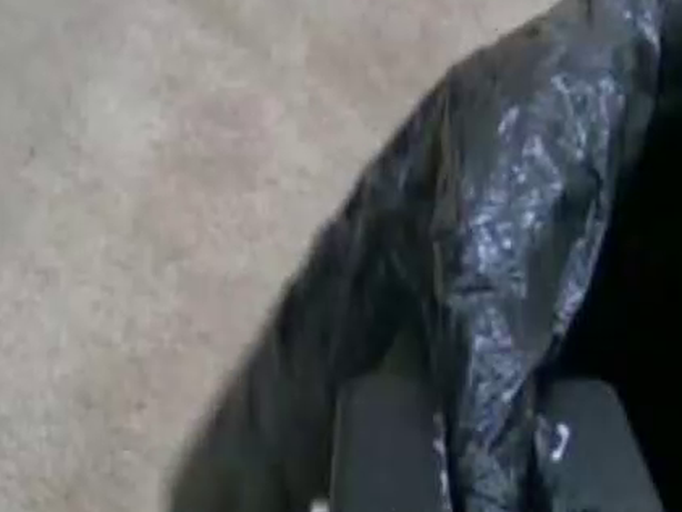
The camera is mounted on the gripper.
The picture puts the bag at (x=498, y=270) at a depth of 4 inches.
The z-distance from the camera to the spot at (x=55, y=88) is 26 inches.
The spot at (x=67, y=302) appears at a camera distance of 21 inches.
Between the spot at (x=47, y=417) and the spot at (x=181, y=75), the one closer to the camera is the spot at (x=47, y=417).
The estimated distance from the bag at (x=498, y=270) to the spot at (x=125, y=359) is 18 inches.
